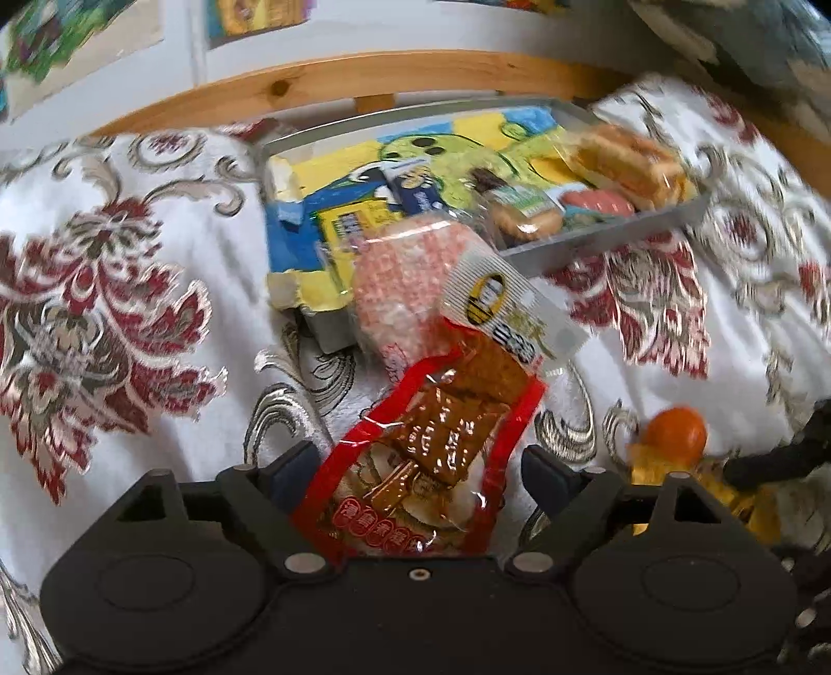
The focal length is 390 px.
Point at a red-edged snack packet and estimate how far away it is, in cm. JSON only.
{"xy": [414, 481], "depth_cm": 14.3}
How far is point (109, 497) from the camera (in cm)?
9.8
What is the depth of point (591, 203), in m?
0.255
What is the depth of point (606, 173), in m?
0.271
